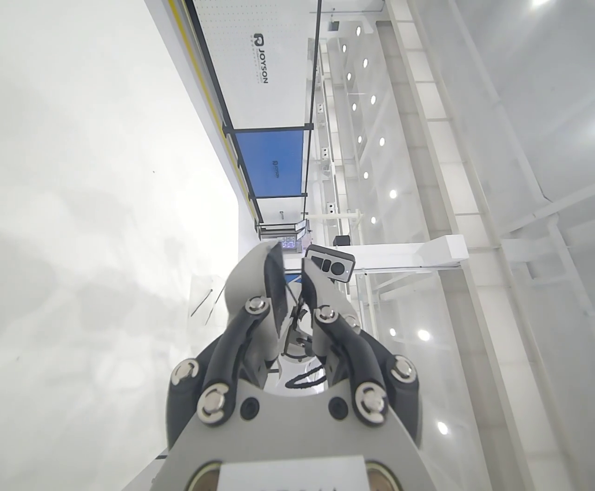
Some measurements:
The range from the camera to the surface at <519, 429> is 226 cm.
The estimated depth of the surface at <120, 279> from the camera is 23 cm.
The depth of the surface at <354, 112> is 546 cm.
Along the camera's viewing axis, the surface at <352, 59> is 507 cm out.
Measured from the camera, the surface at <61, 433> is 15 cm away.
